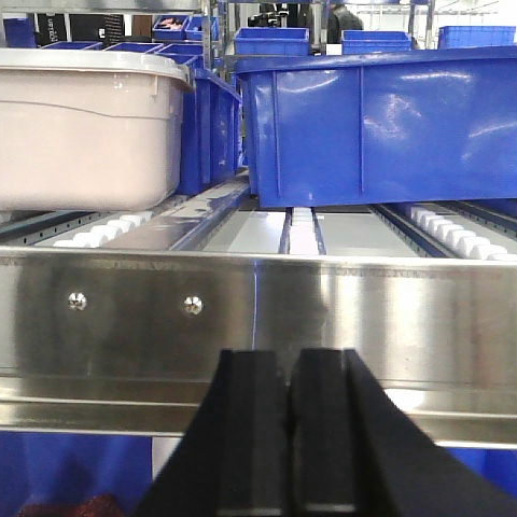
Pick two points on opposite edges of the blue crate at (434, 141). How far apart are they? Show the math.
Real span: about 17.0 cm
Edge pixels: (431, 50), (437, 199)
Span in pixels = sqrt((437 - 431)^2 + (199 - 50)^2) = 149 px
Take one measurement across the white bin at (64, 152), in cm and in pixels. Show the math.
Real span: about 14.9 cm
Edge pixels: (64, 51), (64, 208)
Span in pixels = 208 - 51 = 157 px
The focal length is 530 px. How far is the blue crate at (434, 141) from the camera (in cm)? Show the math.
Distance = focal length * real span / span in pixels = 530 * 17.0 / 149 = 60.5 cm
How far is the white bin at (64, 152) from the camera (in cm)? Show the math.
Distance = focal length * real span / span in pixels = 530 * 14.9 / 157 = 50.3 cm
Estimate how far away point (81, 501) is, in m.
0.94
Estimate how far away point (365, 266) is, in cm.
24.6
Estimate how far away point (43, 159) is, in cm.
50.8
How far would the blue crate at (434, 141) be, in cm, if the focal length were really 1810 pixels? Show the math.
Distance = focal length * real span / span in pixels = 1810 * 17.0 / 149 = 206.5 cm
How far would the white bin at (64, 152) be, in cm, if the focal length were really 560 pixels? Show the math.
Distance = focal length * real span / span in pixels = 560 * 14.9 / 157 = 53.1 cm
